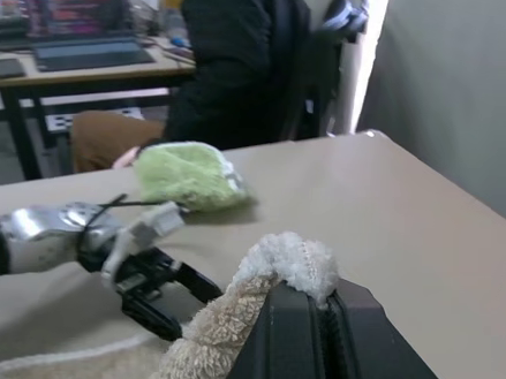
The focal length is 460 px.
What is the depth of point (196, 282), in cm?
45.5
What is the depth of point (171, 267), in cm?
44.5
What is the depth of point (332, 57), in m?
0.921
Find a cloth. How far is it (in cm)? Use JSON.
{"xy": [244, 13], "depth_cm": 89.0}
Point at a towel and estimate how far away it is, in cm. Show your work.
Location: (191, 174)
Opposite edges: (137, 176), (239, 176)
Apparent size = 239 - 137 = 102 px
Real size ≈ 14.0 cm
Distance from the camera = focal length × real size / apparent size = 460 × 14.0 / 102 = 63.1 cm
